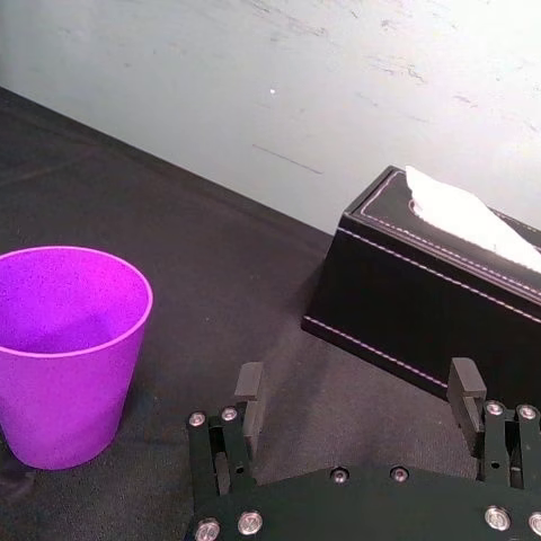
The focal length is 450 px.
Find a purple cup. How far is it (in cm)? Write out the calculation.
Location: (55, 315)
Edge pixels: (58, 246), (58, 468)
Span in pixels = 468 - 246 = 222 px
True span ≈ 9.4 cm
Depth = focal length * true span / span in pixels = 450 * 9.4 / 222 = 19.1 cm
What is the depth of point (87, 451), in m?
0.19
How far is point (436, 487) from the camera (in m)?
0.12
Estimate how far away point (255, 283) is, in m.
0.34
